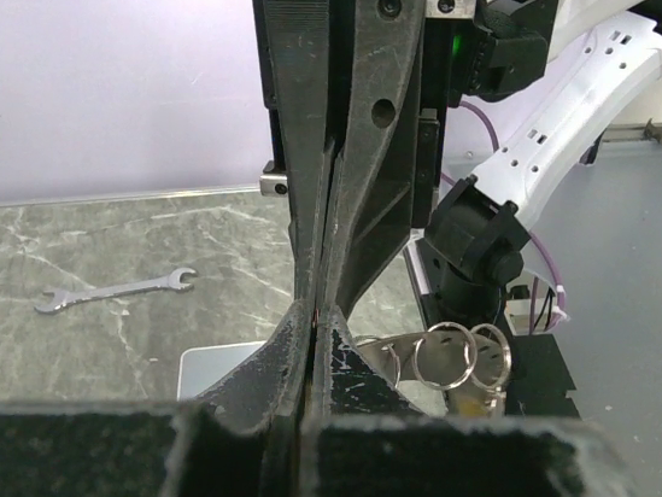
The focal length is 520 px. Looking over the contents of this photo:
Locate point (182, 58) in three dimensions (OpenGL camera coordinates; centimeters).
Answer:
(-18.1, 23.2, -63.8)

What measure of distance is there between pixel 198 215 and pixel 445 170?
35.8 centimetres

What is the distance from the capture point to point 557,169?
0.447m

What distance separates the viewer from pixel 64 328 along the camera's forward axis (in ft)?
1.813

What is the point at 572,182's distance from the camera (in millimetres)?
722

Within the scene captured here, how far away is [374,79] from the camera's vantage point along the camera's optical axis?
0.566 feet

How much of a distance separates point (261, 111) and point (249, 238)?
17.7cm

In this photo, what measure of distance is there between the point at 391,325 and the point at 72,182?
501 millimetres

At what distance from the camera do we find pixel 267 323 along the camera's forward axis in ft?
1.824

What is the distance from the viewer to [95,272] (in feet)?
2.003

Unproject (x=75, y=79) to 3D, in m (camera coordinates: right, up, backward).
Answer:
(-0.313, 0.208, -0.641)

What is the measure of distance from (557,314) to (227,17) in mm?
502

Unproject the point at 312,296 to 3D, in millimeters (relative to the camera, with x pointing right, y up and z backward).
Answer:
(-5, -14, -153)

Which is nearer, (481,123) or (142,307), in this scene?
(142,307)

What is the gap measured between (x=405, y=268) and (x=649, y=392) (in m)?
0.276

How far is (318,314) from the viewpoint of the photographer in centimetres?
13.2

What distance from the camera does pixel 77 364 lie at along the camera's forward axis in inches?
20.49

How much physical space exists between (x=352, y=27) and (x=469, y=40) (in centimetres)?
12.0

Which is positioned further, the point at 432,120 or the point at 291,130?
the point at 432,120

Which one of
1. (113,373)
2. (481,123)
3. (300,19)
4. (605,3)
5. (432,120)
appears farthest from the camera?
(481,123)

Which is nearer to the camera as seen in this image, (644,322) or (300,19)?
(300,19)

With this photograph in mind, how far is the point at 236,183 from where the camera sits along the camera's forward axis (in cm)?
77.6

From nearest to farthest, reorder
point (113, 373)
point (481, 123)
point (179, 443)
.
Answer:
1. point (179, 443)
2. point (113, 373)
3. point (481, 123)
